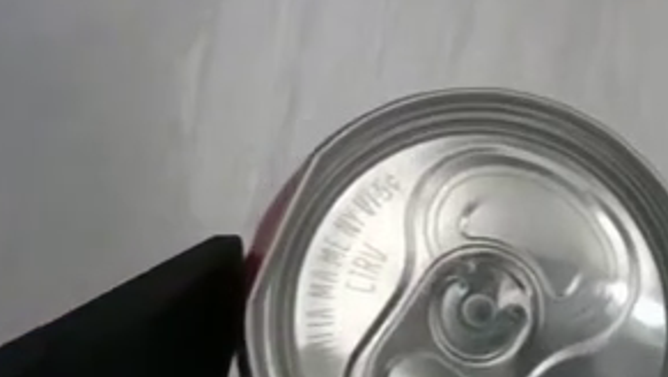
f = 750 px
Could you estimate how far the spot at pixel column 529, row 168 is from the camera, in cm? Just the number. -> 9.6
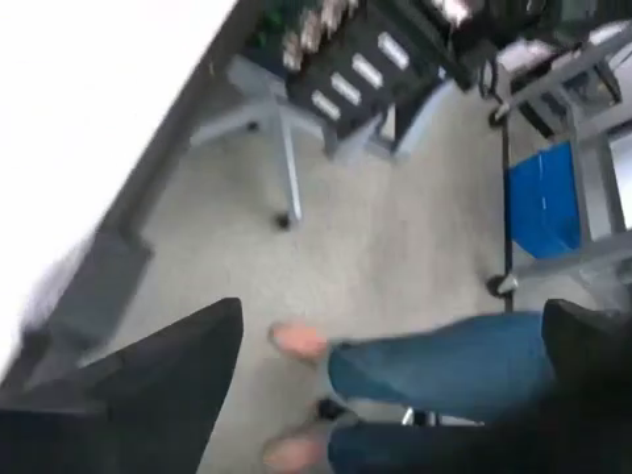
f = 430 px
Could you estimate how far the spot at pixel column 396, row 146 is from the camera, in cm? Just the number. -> 103.6
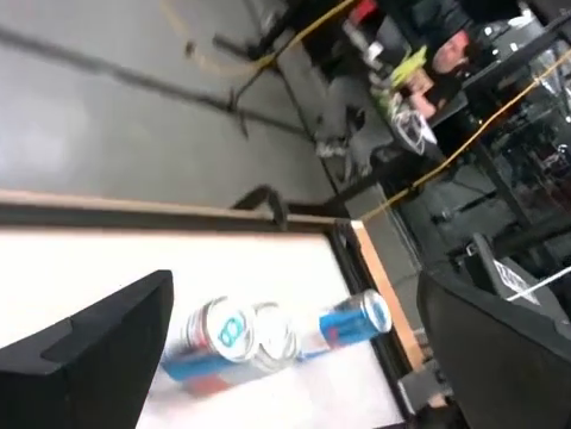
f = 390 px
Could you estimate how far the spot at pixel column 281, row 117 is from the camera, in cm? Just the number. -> 282.0
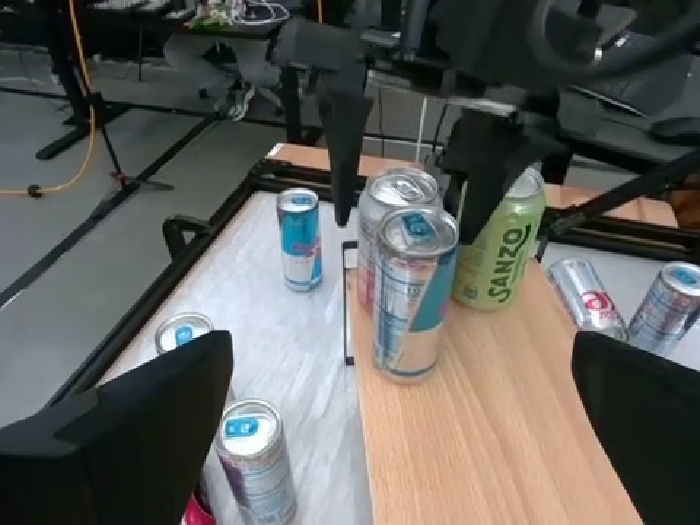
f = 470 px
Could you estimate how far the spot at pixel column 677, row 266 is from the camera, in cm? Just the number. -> 49.1
